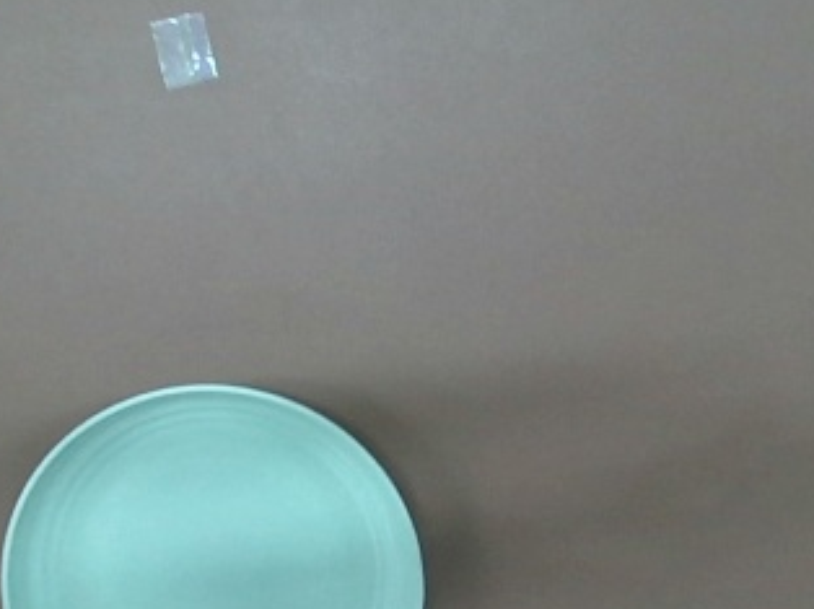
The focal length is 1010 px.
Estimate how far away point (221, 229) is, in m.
0.464
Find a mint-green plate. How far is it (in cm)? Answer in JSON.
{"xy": [216, 586], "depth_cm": 49.2}
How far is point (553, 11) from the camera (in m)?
0.448
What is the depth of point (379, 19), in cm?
44.8
